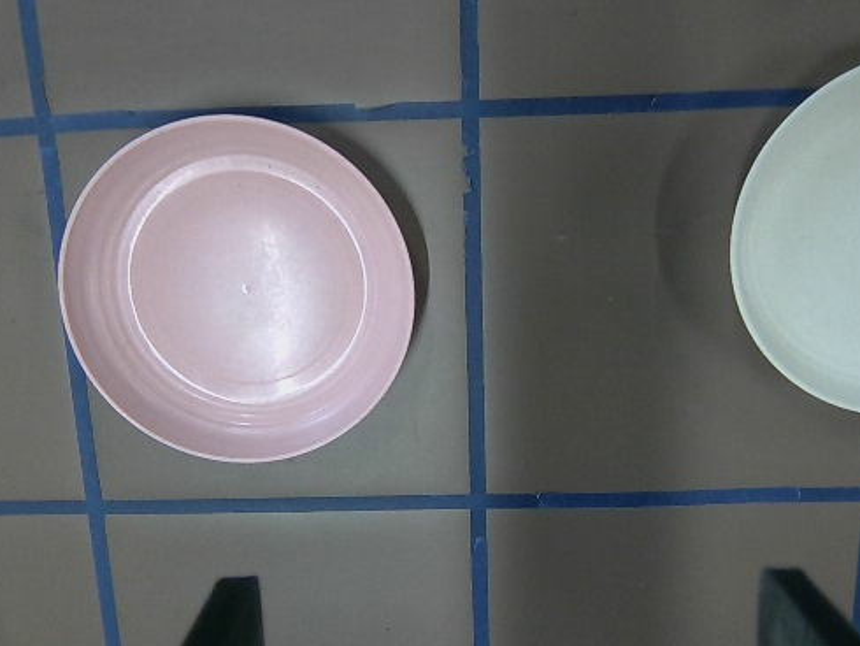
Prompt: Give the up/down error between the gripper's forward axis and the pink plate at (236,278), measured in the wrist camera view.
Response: up 0.032 m

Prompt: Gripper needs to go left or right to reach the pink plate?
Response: left

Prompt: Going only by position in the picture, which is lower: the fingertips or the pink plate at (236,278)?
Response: the fingertips

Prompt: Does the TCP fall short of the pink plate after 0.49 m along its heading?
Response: no

